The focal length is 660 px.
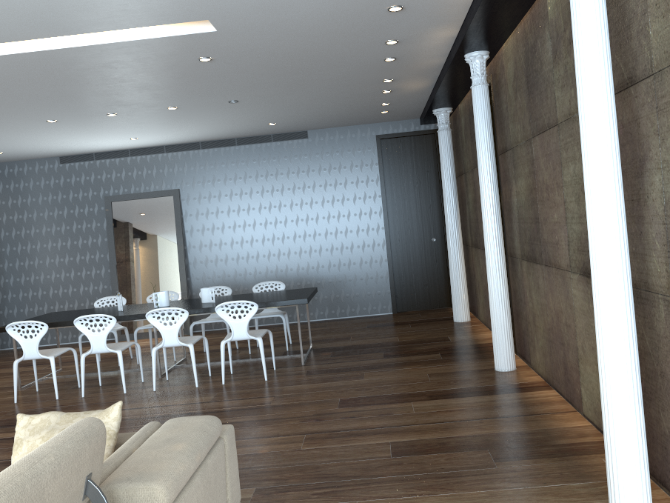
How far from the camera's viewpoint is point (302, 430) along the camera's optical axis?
15.8 feet

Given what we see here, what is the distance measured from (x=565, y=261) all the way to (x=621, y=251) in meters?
1.60

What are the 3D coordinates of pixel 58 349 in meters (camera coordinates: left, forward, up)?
(2.95, 7.07, -1.04)

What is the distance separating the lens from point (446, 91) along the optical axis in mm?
7594

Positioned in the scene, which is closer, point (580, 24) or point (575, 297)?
point (580, 24)

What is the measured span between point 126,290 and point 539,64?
25.2 ft

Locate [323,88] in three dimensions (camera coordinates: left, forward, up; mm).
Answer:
(122, 7278, 1808)

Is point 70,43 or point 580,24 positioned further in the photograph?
point 70,43

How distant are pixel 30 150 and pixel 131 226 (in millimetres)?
1805

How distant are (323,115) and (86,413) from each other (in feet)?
21.7

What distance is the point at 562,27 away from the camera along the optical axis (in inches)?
162

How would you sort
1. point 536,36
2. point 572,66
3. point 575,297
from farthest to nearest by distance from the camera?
1. point 536,36
2. point 575,297
3. point 572,66

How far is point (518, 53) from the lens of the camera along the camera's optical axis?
5.29 m

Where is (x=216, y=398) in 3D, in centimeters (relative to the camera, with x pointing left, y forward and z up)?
(108, 605, -135)

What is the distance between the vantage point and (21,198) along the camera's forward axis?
10596 mm

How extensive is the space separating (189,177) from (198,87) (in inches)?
153

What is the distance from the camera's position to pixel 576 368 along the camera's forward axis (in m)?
4.55

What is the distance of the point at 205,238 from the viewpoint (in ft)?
34.3

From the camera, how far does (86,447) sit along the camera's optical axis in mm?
1968

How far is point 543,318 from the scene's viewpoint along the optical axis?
533 centimetres

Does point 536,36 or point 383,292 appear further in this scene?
point 383,292

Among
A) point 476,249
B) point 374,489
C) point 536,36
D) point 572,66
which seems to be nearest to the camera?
point 374,489

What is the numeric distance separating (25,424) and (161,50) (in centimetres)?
326
